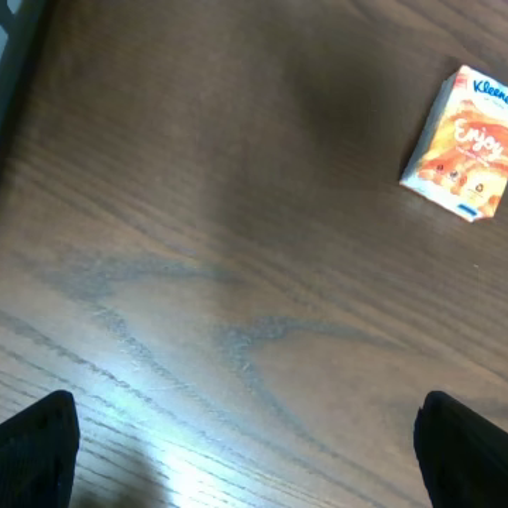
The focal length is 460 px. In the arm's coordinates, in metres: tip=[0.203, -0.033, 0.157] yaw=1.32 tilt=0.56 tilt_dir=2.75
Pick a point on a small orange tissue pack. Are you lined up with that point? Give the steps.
Small orange tissue pack: pixel (462, 162)
Spot straight below the gripper: (217, 341)
Error right in the picture: about 0.130 m
Error up in the picture: about 0.098 m
Picture right, in the arm's axes = (cos(yaw), sin(yaw)) = (cos(1.32), sin(1.32)) = (0.248, 0.969)
Picture up, in the arm's axes = (-sin(yaw), cos(yaw)) = (-0.969, 0.248)
Move = error right * picture right + error up * picture up = 0.130 * (0.248, 0.969) + 0.098 * (-0.969, 0.248) = (-0.063, 0.150) m
Goal = tip + move = (0.203, -0.033) + (-0.063, 0.150) = (0.140, 0.117) m
Length of the move = sqrt((-0.063)^2 + 0.150^2) = 0.163 m
Lined up (within 0.02 m)? 0.163 >= 0.02, so no
